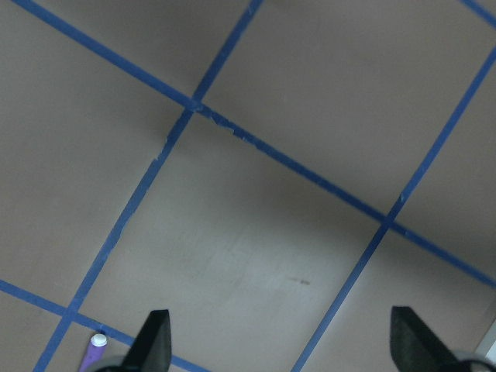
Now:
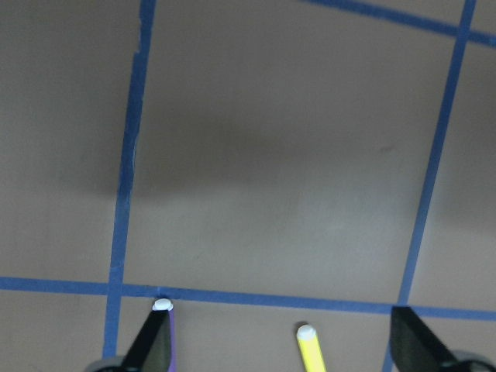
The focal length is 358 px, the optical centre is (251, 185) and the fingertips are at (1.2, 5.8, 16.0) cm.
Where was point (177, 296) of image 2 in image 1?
[113, 336]
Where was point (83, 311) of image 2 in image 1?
[39, 322]
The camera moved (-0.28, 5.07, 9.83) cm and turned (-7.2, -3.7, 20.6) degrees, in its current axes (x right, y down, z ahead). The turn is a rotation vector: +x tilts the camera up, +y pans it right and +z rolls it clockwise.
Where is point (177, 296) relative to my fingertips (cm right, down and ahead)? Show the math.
Match in image 1: (113, 336)
Lens distortion: small
Corrected for the turn = (113, 336) rotated by (7.2, 3.7, -20.6) degrees = (194, 316)
Shift in y = 316 - 296 = 20 px
Pixels from centre = 316 - 185 = 131 px
Depth = (focal length * move down - pixels from centre * move ahead) / shift = (358 * 5.07 - 131 * 9.83) / 20 = (1815.06 - 1287.73) / 20 = 527.33 / 20 = 26.4 cm
Right of the camera = (x - centre x) * depth / focal length = (177 - 251) * 26.4 / 358 = -5.5 cm
Down from the camera = (y - centre y) * depth / focal length = (296 - 185) * 26.4 / 358 = 8.2 cm
From the fingertips = (right, down, depth) - fingertips = (-5.5, 8.2, 26.4) - (1.2, 5.8, 16.0) = (-6.7, 2.4, 10.4) cm
Would the fingertips close on that exact spot? no
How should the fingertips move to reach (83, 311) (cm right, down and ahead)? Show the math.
Match in image 1: (39, 322)
Lens distortion: small
Corrected for the turn = (39, 322) rotated by (7.2, 3.7, -20.6) degrees = (126, 326)
Shift in x = 126 - 83 = 43 px
Pixels from centre = 126 - 251 = -125 px
Depth = (focal length * move right - pixels from centre * move ahead) / shift = (358 * (-0.28) - (-125) * 9.83) / 43 = (-100.24 - (-1228.75)) / 43 = 1128.51 / 43 = 26.2 cm
Right of the camera = (x - centre x) * depth / focal length = (83 - 251) * 26.2 / 358 = -12.3 cm
Down from the camera = (y - centre y) * depth / focal length = (311 - 185) * 26.2 / 358 = 9.2 cm
From the fingertips = (right, down, depth) - fingertips = (-12.3, 9.2, 26.2) - (1.2, 5.8, 16.0) = (-13.5, 3.4, 10.2) cm
Would the fingertips close on that exact spot? no
